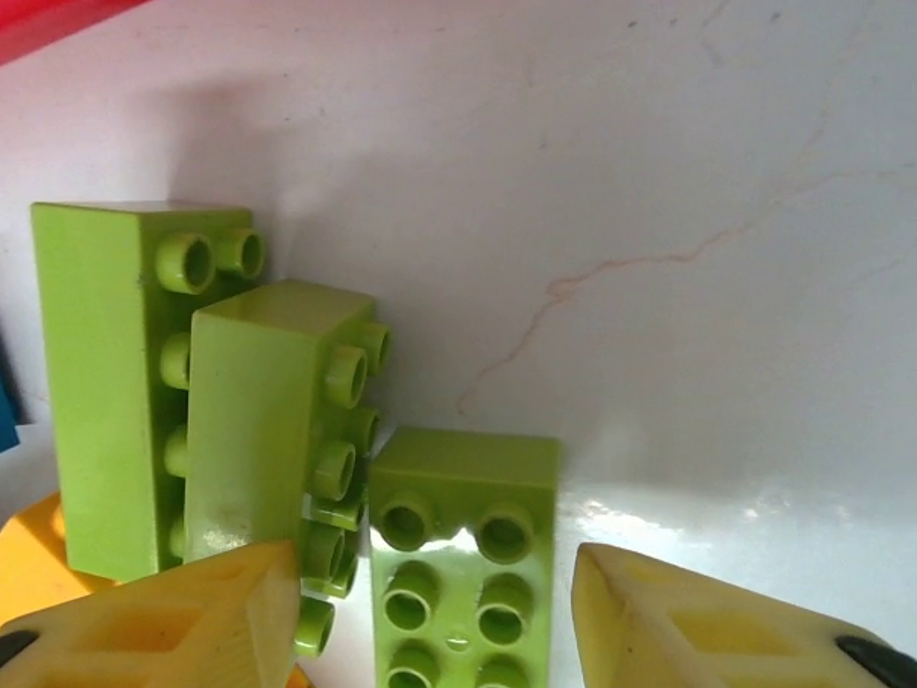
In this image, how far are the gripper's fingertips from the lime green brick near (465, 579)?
About 0.010 m
